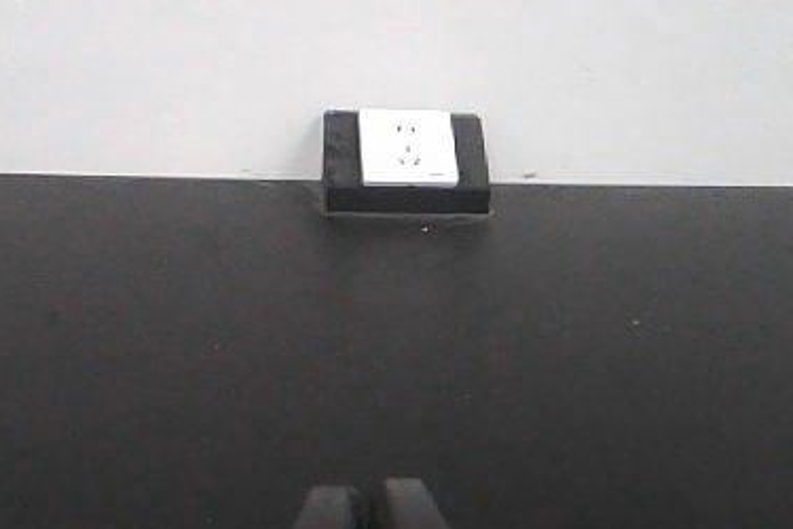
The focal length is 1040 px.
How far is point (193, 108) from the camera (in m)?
0.956
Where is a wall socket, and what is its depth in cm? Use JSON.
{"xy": [409, 149], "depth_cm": 92.7}
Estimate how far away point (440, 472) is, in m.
0.555
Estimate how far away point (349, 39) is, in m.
0.938
